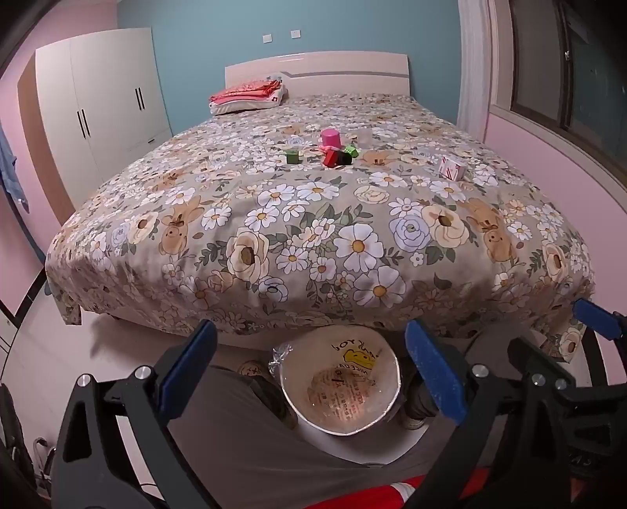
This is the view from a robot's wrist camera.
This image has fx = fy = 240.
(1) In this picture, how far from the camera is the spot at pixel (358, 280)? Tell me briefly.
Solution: About 36.1 centimeters from the camera.
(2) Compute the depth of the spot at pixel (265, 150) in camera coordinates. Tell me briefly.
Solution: It's roughly 68.7 centimeters from the lens.
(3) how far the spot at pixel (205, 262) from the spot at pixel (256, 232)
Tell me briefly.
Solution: I get 10.3 centimeters.
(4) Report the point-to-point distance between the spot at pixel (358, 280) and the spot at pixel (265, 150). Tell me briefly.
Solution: roughly 53.4 centimeters
